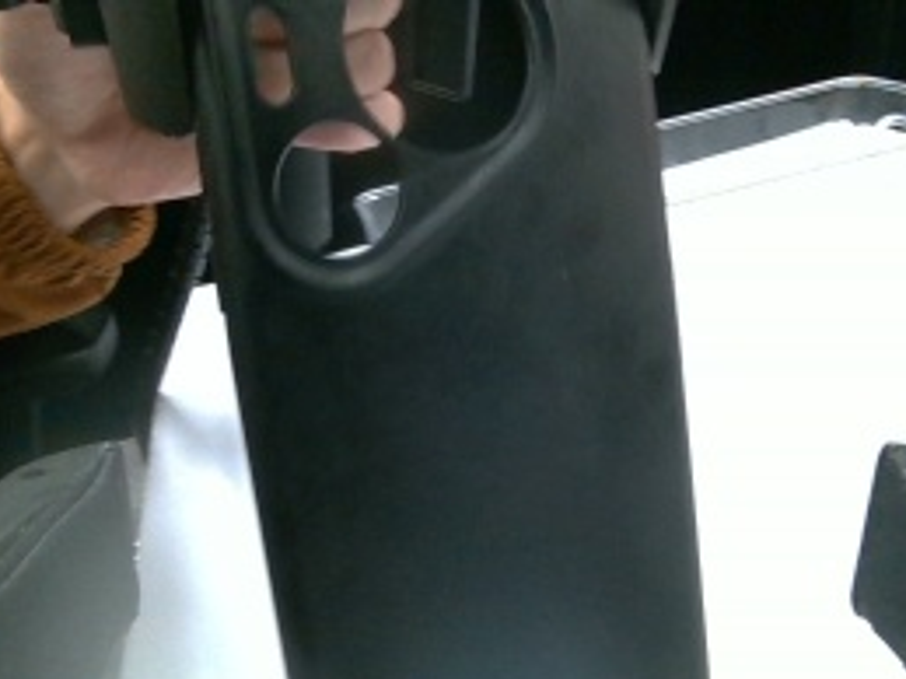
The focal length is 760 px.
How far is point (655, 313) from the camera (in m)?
0.126
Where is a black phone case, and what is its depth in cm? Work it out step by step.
Position in the image: (456, 358)
Edges: (248, 427), (679, 383)
Apparent size = sqrt((679 - 248)^2 + (427 - 383)^2) = 433 px
Physical size ≈ 7.1 cm
Distance from the camera = focal length * physical size / apparent size = 760 * 7.1 / 433 = 12.5 cm
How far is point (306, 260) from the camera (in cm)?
10.7
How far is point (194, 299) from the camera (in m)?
0.490
